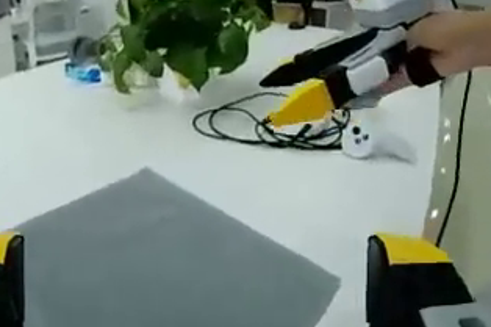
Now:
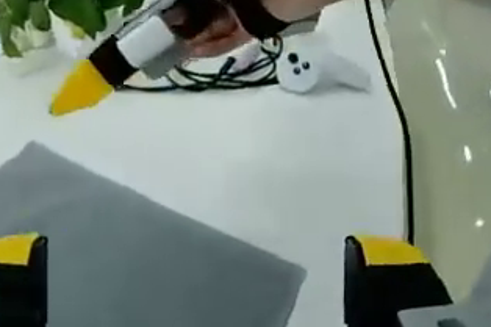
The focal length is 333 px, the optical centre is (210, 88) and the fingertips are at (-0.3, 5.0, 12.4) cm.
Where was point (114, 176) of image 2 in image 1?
[215, 203]
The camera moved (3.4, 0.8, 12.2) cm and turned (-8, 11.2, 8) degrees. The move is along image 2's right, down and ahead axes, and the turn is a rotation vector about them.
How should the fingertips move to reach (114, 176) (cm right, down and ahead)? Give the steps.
Same point in image 1: (215, 203)
Lens distortion: too large to triangulate
Depth ≈ 32.0 cm
Right of the camera ≈ -9.8 cm
Down from the camera ≈ 8.9 cm
From the fingertips = (right, down, depth) - fingertips = (-9.8, 8.9, 32.0) - (-0.3, 5.0, 12.4) = (-9.5, 3.9, 19.6) cm
Between the fingers? no
